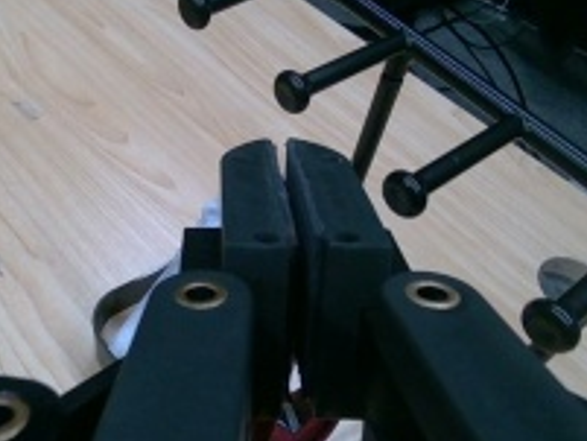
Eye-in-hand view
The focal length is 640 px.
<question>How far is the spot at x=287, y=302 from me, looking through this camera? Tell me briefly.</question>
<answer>8.3 centimetres from the camera.</answer>
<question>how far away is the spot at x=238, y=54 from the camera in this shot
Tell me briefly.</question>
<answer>49.4 centimetres or so.</answer>
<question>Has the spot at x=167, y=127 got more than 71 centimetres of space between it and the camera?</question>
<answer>No</answer>
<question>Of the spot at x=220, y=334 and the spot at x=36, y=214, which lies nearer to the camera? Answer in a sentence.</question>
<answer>The spot at x=220, y=334 is nearer the lens.</answer>
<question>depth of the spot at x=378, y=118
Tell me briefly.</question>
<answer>22.8 centimetres or so.</answer>
